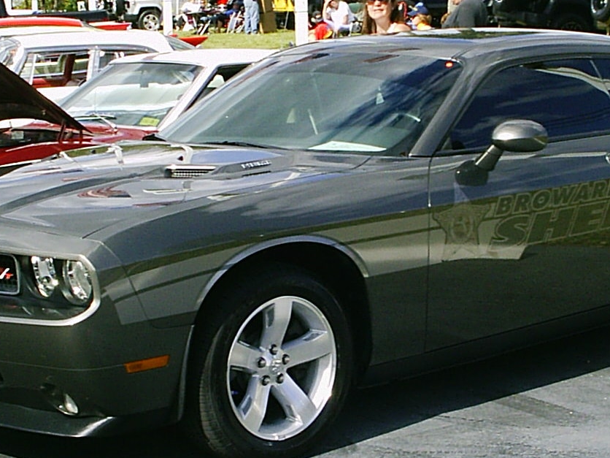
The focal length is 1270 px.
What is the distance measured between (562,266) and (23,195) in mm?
2178

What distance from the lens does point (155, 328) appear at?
13.0ft

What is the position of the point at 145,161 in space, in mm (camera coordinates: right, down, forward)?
(-636, -271, 5098)

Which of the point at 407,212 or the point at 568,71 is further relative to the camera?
the point at 568,71

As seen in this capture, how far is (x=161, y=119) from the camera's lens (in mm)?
8648

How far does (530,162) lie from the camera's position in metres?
5.13

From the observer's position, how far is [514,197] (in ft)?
16.4

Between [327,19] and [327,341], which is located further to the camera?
[327,19]

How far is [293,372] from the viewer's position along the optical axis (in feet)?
14.8

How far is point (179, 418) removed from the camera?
13.7 feet

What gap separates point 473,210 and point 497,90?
0.68m

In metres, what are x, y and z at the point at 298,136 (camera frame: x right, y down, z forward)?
(-0.03, -0.38, 5.21)

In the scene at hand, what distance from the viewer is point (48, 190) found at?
454cm

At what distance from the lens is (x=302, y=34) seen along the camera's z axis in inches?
567

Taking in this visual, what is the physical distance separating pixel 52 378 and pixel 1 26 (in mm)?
13426

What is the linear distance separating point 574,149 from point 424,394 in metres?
1.20

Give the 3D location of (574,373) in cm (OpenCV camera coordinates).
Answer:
(118, 63, 556)

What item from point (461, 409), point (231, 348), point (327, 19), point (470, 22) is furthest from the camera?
point (327, 19)

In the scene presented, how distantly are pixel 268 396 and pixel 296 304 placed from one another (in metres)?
0.33

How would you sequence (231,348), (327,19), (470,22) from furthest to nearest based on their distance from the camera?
(327,19) > (470,22) > (231,348)

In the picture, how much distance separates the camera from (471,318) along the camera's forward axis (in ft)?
16.1

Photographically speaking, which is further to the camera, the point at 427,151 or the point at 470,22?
the point at 470,22

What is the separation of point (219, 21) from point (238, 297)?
4104 cm
